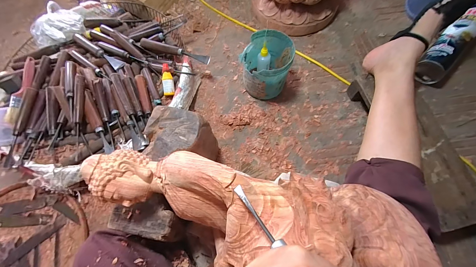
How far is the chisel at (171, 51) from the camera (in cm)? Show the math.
Opposite edges: (139, 42), (209, 61)
Real size ≈ 18.0 cm
Size in pixels = √((209 − 139)² + (61 − 42)²) = 73 px
Focal length ≈ 220 px
Distance = focal length × real size / size in pixels = 220 × 18.0 / 73 = 54.2 cm
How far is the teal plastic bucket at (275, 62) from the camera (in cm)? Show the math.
Opposite edges: (267, 29), (267, 99)
Real size ≈ 16.7 cm
Size in pixels = 99 − 29 = 70 px
Distance = focal length × real size / size in pixels = 220 × 16.7 / 70 = 52.5 cm
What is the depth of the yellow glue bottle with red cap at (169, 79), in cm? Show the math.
Opposite edges: (165, 63), (169, 96)
Real size ≈ 7.8 cm
Size in pixels = √((169 − 165)² + (96 − 63)²) = 33 px
Distance = focal length × real size / size in pixels = 220 × 7.8 / 33 = 52.0 cm
